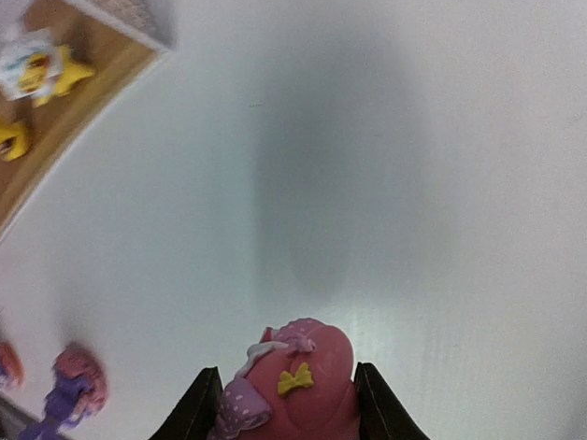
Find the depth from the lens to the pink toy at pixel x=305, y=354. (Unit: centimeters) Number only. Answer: 7.8
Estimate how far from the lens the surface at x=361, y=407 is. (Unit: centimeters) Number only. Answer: 7.8
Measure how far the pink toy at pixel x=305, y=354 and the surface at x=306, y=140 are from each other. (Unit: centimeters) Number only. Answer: 12.7
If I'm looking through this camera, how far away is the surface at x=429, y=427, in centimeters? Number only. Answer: 16.8
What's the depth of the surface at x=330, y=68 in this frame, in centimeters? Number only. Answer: 17.1
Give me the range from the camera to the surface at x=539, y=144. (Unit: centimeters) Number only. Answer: 14.0
